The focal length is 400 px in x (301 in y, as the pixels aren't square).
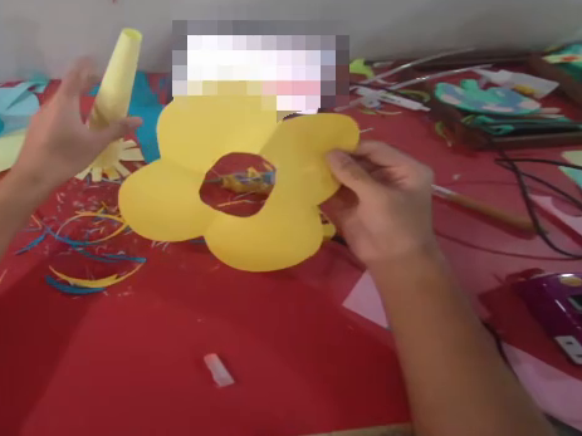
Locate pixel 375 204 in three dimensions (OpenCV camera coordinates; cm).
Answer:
(5.8, -1.5, 36.4)

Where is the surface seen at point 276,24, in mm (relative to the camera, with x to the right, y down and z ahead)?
(-14, -324, 533)

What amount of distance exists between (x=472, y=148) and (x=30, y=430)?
64.7cm

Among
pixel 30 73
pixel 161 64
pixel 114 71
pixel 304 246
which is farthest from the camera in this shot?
pixel 161 64

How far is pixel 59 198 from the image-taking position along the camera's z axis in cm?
37.9

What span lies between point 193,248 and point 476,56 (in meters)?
0.638

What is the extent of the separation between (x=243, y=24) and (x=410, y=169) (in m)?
0.334

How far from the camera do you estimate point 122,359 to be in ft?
1.042

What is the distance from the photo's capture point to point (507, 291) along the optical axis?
51.0 centimetres

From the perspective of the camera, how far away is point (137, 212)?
331 mm

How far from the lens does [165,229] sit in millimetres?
344

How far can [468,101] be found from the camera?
686 millimetres

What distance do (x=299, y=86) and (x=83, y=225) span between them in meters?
0.367

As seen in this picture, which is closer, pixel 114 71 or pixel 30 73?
pixel 114 71

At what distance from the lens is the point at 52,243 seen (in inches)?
13.68

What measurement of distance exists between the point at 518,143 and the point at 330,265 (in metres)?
0.370

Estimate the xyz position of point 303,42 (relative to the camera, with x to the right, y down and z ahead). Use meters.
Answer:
(0.017, -0.293, 0.548)

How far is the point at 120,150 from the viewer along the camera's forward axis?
432mm

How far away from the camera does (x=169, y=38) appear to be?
1.628 feet

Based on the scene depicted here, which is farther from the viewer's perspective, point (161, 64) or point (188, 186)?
point (161, 64)

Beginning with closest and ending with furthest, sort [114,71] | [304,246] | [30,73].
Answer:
[114,71] → [304,246] → [30,73]

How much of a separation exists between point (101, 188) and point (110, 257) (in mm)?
109
